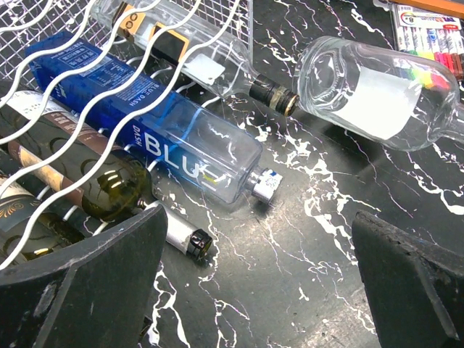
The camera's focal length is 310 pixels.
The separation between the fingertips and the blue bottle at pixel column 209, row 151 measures 178mm.
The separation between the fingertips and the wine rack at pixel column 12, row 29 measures 331mm.
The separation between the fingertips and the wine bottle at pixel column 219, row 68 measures 250mm.
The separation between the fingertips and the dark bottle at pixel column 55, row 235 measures 239mm.
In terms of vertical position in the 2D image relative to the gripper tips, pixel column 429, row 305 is further down.
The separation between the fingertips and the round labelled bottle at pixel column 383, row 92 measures 207mm.
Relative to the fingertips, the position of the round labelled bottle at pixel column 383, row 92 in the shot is higher.
